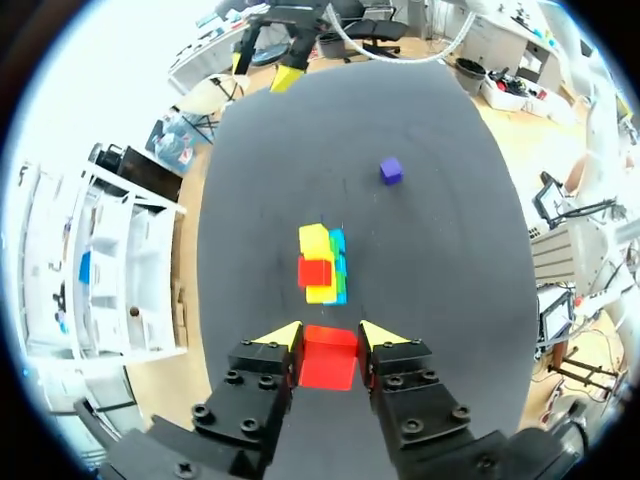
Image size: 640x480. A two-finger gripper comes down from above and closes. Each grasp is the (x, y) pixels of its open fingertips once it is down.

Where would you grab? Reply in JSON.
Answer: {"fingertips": [[376, 179], [404, 170]]}

